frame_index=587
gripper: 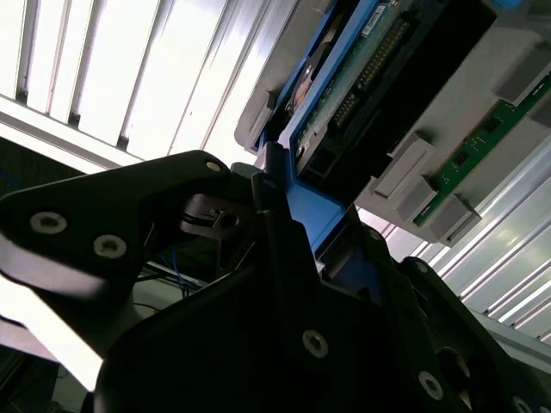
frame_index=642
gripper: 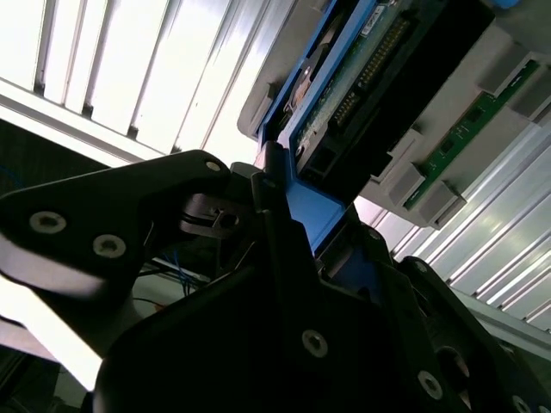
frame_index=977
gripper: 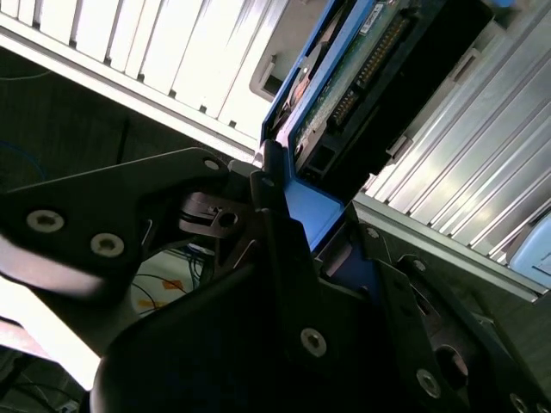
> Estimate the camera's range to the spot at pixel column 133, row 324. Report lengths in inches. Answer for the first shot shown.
Approx. 2.6 in
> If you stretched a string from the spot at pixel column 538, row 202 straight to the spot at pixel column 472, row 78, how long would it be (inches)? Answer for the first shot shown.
Approx. 5.4 in
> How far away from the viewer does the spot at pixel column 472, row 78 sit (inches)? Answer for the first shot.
Approx. 9.1 in
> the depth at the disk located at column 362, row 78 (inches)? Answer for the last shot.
Approx. 4.5 in
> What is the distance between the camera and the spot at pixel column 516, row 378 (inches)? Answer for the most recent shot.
Approx. 3.5 in
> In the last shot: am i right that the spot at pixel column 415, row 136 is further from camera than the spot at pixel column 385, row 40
Yes
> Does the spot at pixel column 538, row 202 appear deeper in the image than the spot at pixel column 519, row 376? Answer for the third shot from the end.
Yes
